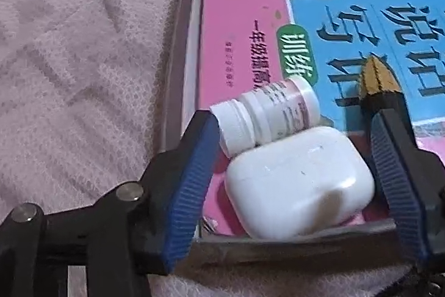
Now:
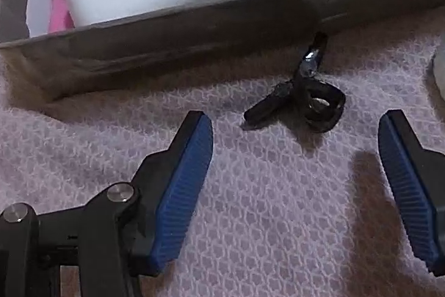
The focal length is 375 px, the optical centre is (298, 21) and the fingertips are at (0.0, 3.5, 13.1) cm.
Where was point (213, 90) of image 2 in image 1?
[354, 276]
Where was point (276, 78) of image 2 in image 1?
[403, 266]
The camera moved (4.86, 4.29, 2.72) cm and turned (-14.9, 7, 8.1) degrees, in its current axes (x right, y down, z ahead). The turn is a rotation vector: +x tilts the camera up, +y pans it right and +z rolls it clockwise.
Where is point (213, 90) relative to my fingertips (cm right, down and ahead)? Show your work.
In image 1: (354, 276)
Lens distortion: too large to triangulate
Depth ~ 13.1 cm
Right of the camera = (x - centre x) * depth / focal length = (213 - 298) * 13.1 / 375 = -3.0 cm
Down from the camera = (y - centre y) * depth / focal length = (90 - 21) * 13.1 / 375 = 2.4 cm
From the fingertips = (right, down, depth) - fingertips = (-3.0, 2.4, 13.1) - (0.0, 3.5, 13.1) = (-3.0, -1.1, 0.0) cm
Between the fingers? maybe
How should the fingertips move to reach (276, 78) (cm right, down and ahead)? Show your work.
In image 1: (403, 266)
Lens distortion: too large to triangulate
Depth ~ 13.8 cm
Right of the camera = (x - centre x) * depth / focal length = (276 - 298) * 13.8 / 375 = -0.8 cm
Down from the camera = (y - centre y) * depth / focal length = (78 - 21) * 13.8 / 375 = 2.1 cm
From the fingertips = (right, down, depth) - fingertips = (-0.8, 2.1, 13.8) - (0.0, 3.5, 13.1) = (-0.8, -1.4, 0.7) cm
Between the fingers? maybe
